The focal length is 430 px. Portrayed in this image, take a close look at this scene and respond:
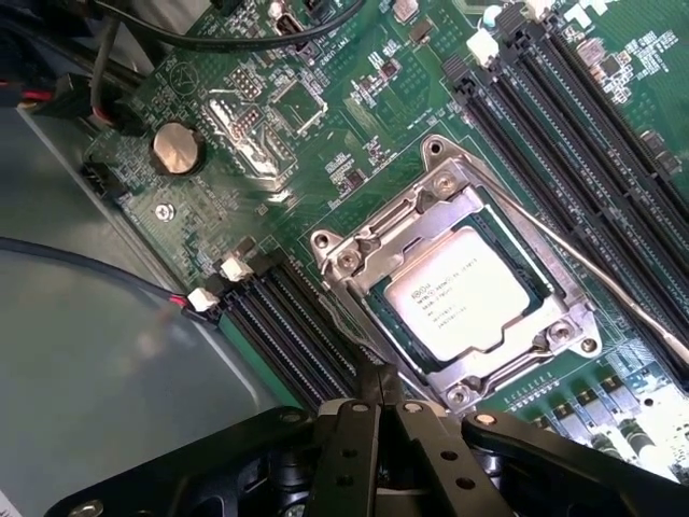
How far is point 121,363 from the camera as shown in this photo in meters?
0.142

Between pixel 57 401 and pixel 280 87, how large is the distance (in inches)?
4.98

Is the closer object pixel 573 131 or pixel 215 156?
pixel 573 131

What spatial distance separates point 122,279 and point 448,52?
0.147 meters

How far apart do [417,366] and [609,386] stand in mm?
73

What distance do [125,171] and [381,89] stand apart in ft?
0.369

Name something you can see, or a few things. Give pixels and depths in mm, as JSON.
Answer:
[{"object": "cpu", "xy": [463, 293], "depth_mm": 155}, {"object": "thin socket lever", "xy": [617, 289], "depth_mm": 148}]

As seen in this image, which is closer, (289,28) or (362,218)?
(289,28)

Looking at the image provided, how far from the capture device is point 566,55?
136 mm

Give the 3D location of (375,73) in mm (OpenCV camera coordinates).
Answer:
(11, -69, 153)

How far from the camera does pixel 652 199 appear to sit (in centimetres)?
14.2

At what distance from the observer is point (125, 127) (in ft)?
0.540

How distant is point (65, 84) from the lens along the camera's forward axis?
141 mm

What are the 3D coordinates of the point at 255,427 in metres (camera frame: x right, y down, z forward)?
(-0.020, 0.038, 0.098)

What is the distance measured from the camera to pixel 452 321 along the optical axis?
0.158 meters

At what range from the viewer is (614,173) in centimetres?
14.2

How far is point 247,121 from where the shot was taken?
0.165 metres
